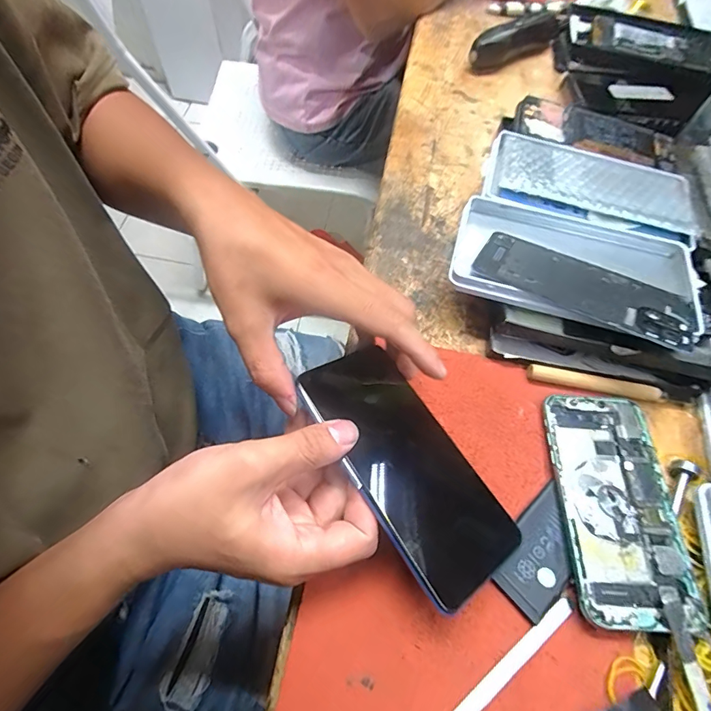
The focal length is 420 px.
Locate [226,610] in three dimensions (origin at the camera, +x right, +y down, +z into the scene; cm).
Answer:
(-12.2, 23.9, 39.9)

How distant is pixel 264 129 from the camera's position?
3.158 ft

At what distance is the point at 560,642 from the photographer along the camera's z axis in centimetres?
25.6

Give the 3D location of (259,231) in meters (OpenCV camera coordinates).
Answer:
(-0.056, -0.073, 0.249)

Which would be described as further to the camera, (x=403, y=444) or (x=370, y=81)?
(x=370, y=81)

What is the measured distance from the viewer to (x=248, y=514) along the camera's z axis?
0.693 ft

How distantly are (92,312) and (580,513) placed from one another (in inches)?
14.05

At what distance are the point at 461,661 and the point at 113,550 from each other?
0.203 meters

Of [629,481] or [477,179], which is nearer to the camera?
[629,481]

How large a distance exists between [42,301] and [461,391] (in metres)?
0.290

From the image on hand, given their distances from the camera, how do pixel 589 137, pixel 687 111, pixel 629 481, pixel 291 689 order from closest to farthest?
pixel 291 689, pixel 629 481, pixel 589 137, pixel 687 111

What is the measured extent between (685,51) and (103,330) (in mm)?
701

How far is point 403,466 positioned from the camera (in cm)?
26.5

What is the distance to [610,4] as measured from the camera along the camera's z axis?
0.558 meters

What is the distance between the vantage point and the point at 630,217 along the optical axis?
359mm

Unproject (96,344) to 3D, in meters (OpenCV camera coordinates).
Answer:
(-0.179, -0.007, 0.294)

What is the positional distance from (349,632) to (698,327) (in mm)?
308

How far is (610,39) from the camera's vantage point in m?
0.518

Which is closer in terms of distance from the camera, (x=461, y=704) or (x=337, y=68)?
(x=461, y=704)

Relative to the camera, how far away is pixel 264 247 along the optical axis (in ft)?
0.801

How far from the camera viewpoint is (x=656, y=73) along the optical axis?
497 millimetres

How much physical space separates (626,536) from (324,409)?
21.4 cm

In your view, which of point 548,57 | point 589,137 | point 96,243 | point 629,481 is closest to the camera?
point 629,481
